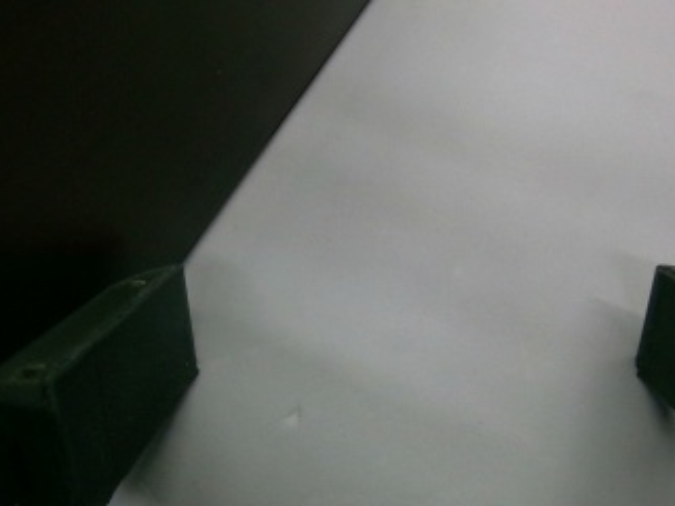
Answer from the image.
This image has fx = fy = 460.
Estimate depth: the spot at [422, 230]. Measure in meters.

Around 0.121 m.

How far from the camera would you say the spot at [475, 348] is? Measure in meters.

Estimated at 0.108 m.

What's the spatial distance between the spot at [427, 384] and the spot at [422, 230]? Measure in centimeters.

~4.0 cm

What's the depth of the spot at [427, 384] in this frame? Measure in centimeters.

Approximately 10.5 cm.

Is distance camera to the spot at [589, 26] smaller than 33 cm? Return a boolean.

True

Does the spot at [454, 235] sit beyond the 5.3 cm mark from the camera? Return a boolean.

True

